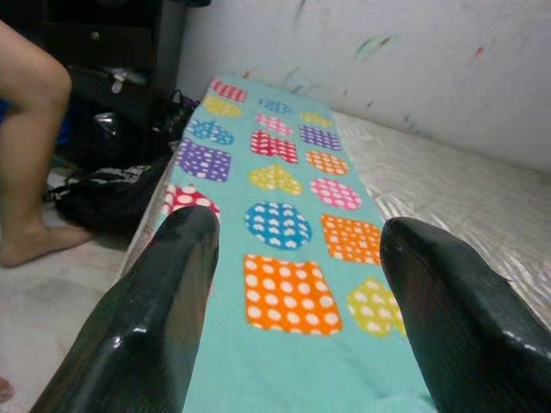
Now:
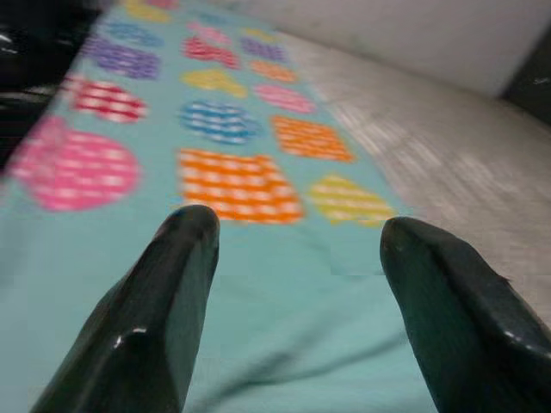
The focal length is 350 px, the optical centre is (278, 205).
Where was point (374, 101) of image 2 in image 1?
[421, 189]
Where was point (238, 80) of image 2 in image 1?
[295, 175]
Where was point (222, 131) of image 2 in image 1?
[279, 234]
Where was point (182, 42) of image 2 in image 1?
[250, 137]
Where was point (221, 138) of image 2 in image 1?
[278, 242]
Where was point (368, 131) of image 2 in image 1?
hidden
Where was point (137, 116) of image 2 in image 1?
hidden
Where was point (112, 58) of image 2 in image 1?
[195, 160]
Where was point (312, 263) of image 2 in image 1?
[345, 378]
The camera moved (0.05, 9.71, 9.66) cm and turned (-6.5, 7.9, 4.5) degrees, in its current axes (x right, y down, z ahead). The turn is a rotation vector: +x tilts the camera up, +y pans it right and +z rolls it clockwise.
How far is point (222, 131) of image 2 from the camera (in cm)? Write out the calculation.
In image 1: (279, 234)
Lens distortion: small
Corrected for the turn = (279, 234) rotated by (6.5, -7.9, -4.5) degrees = (231, 196)
Disparity in y = 196 − 131 = 65 px
Pixels from centre = 196 − 205 = -9 px
Depth = (focal length × move down − pixels from centre × move ahead) ÷ disparity = (350 × 9.71 − (-9) × 9.66) ÷ 65 = (3398.5 − (-86.94)) ÷ 65 = 3485.44 ÷ 65 = 53.6 cm
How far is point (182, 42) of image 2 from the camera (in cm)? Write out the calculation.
In image 1: (250, 137)
Lens distortion: small
Corrected for the turn = (250, 137) rotated by (6.5, -7.9, -4.5) degrees = (192, 97)
Disparity in y = 97 − 42 = 55 px
Pixels from centre = 97 − 205 = -108 px
Depth = (focal length × move down − pixels from centre × move ahead) ÷ disparity = (350 × 9.71 − (-108) × 9.66) ÷ 55 = (3398.5 − (-1043.28)) ÷ 55 = 4441.78 ÷ 55 = 80.8 cm
